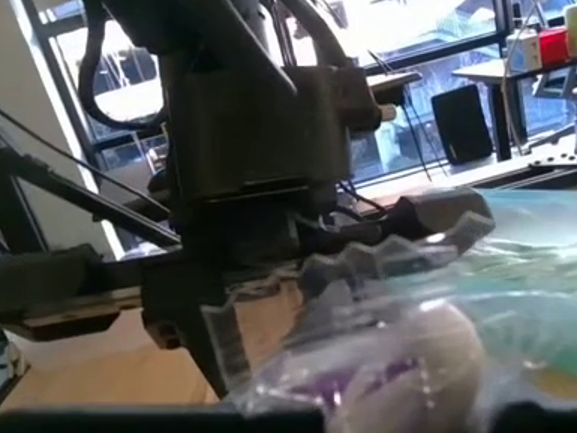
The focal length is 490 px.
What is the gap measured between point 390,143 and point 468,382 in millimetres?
3680

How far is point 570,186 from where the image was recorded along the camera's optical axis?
24.70 inches

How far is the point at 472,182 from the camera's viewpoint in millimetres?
709

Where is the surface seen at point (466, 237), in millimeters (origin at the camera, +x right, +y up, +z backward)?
(69, -8, -183)

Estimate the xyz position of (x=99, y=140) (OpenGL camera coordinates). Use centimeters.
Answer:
(-135.7, 55.2, -357.3)

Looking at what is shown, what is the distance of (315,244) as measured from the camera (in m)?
0.188

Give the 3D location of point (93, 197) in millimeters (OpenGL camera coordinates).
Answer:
(-240, 24, -614)

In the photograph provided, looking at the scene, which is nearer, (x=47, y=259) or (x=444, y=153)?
(x=47, y=259)

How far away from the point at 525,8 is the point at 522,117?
0.754m

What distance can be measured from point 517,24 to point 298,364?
12.731 ft

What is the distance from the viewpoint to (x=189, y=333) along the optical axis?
164 millimetres

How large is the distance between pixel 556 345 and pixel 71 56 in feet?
12.151

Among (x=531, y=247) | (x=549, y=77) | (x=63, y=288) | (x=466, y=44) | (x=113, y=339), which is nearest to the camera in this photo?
(x=63, y=288)

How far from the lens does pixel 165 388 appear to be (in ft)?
1.479

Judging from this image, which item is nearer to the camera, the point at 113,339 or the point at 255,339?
the point at 255,339

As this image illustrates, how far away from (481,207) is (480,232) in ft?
0.033

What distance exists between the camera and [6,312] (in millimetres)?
157

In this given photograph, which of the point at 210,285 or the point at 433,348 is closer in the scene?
the point at 433,348

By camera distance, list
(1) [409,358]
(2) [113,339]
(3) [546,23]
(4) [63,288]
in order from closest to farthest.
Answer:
(1) [409,358]
(4) [63,288]
(2) [113,339]
(3) [546,23]

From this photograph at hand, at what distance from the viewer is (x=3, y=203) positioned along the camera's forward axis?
1.983ft

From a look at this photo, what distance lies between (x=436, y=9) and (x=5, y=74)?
9.470 ft

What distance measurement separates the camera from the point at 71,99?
344.3 centimetres

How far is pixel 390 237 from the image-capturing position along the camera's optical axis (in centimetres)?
19.6
